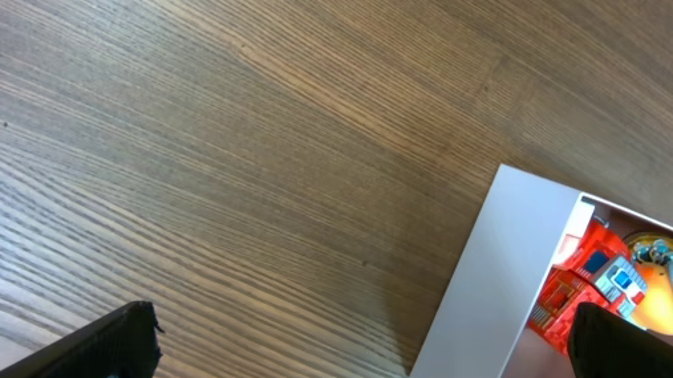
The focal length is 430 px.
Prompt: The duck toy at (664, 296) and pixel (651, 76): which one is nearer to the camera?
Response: It's the duck toy at (664, 296).

